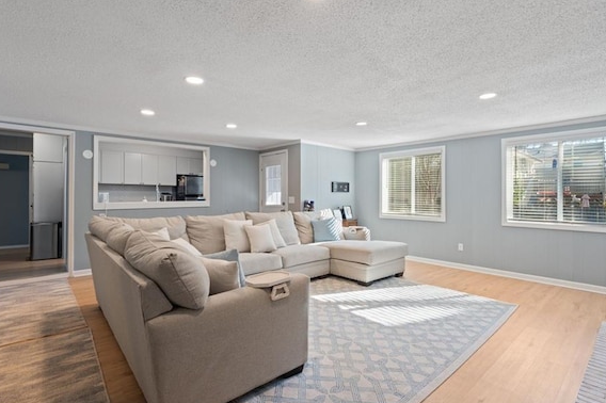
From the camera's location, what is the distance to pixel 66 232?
5304mm

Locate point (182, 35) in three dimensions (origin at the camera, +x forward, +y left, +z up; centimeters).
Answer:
(202, 79, 109)

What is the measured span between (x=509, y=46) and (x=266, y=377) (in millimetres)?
2709

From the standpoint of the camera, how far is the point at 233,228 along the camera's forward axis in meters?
3.99

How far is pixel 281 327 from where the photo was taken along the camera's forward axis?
1.98m

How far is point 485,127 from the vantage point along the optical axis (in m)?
4.71

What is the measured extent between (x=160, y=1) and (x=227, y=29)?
0.42 metres

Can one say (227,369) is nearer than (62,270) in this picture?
Yes

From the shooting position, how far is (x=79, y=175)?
15.3 ft

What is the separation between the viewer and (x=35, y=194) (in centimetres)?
590

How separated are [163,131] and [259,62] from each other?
3230mm

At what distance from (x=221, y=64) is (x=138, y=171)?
17.1 ft

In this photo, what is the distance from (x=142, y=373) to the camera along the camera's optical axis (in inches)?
68.3

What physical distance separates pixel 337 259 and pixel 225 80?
111 inches

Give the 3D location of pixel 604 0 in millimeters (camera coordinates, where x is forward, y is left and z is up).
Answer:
(1676, -1595, 1067)

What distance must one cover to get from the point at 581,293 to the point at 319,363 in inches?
149

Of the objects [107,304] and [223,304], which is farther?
[107,304]

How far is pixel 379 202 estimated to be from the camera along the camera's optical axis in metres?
6.59

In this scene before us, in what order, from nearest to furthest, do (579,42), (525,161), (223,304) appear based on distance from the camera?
1. (223,304)
2. (579,42)
3. (525,161)

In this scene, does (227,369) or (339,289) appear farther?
(339,289)

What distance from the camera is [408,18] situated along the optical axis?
6.00ft

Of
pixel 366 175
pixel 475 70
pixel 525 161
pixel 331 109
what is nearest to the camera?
pixel 475 70

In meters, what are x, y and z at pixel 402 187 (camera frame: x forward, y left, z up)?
(6.28, -1.97, 0.29)
